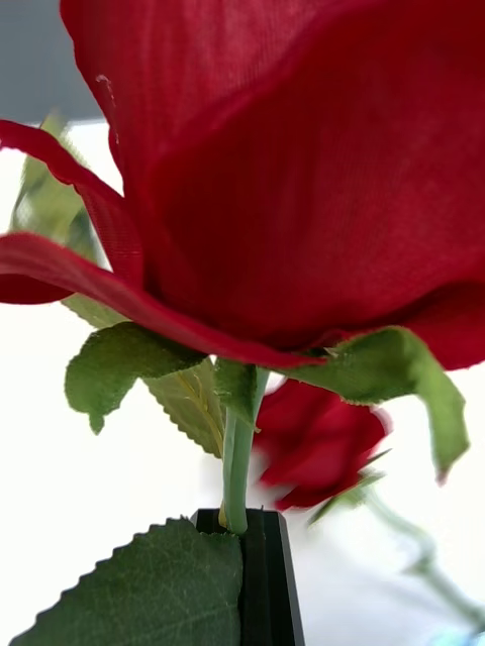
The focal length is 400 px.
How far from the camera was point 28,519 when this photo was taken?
0.19 meters

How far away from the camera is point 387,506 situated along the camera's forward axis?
264mm

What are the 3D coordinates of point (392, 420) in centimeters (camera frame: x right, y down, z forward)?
(11.1, 7.1, 28.8)

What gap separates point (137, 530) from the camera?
209 millimetres

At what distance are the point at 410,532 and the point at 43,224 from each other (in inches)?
12.16

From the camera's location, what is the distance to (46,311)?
23.1 centimetres

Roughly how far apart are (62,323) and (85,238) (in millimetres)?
54

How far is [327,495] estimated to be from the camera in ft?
0.68

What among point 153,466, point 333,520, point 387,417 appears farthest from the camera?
point 387,417

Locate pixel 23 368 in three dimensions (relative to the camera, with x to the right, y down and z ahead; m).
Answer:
(-0.119, 0.025, 0.217)

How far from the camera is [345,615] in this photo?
9.07 inches

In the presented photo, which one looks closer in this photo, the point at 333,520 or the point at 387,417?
the point at 333,520

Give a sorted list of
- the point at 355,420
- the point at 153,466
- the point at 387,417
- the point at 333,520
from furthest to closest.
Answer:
1. the point at 387,417
2. the point at 333,520
3. the point at 153,466
4. the point at 355,420

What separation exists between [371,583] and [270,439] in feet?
0.41

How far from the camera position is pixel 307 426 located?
0.20m

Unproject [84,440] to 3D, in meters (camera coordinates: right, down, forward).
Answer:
(-0.085, 0.064, 0.215)

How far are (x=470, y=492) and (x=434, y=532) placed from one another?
4.6cm

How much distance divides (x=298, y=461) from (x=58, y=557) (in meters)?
0.13

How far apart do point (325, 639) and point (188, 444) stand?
5.30 inches

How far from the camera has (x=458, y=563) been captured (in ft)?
0.88

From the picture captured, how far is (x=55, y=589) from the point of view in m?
0.19

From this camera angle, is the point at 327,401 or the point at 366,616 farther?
the point at 366,616

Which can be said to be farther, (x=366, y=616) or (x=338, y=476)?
(x=366, y=616)
